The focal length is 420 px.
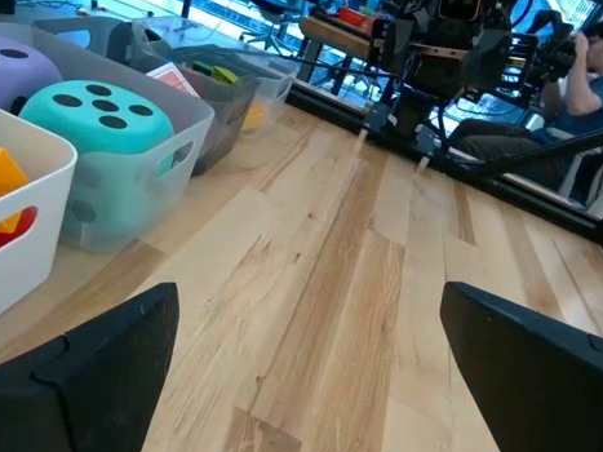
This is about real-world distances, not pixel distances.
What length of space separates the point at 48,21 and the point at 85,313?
1.017ft

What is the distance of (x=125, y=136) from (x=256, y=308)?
14.1 cm

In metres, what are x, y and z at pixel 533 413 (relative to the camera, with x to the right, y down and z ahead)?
(0.042, 0.034, 0.078)

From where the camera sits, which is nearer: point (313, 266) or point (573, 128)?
point (313, 266)

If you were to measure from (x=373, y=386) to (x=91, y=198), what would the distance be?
217 millimetres

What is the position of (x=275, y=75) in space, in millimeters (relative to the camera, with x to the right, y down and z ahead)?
(-40, -229, 637)

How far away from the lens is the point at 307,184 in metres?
0.48

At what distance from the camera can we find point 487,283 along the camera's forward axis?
441 millimetres

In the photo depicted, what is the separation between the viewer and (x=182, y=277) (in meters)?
0.29

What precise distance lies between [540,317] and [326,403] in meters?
0.19

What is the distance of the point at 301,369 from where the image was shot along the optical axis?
10.33 inches

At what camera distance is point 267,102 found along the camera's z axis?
0.54 metres

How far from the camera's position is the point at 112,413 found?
71 millimetres

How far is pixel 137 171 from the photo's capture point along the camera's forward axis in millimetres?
255

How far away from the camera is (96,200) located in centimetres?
25.5

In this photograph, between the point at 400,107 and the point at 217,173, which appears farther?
the point at 400,107

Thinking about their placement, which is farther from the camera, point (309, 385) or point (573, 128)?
point (573, 128)

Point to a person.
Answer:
[599,71]
